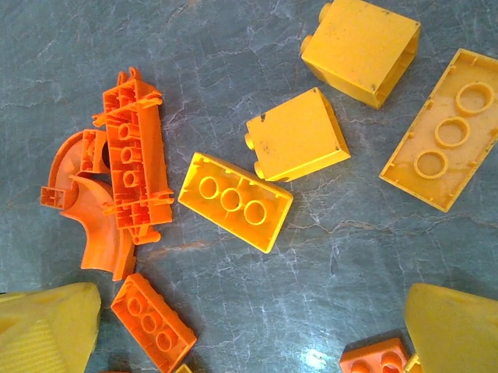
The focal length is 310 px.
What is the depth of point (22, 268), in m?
0.290
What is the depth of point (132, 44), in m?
0.231
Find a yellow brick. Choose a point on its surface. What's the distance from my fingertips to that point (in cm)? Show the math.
Where the fingertips would meet: at (253, 298), depth ≈ 9.3 cm
Yellow brick: at (360, 50), depth ≈ 12.8 cm
Ahead = object depth - fingertip depth = 12.8 - 9.3 = 3.5 cm
Right of the fingertips ≈ 4.6 cm
Down from the fingertips ≈ -9.2 cm
Distance = sqrt(ahead^2 + right^2 + down^2) = sqrt(3.5^2 + 4.6^2 + (-9.2)^2) = 10.9 cm
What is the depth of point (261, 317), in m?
0.181
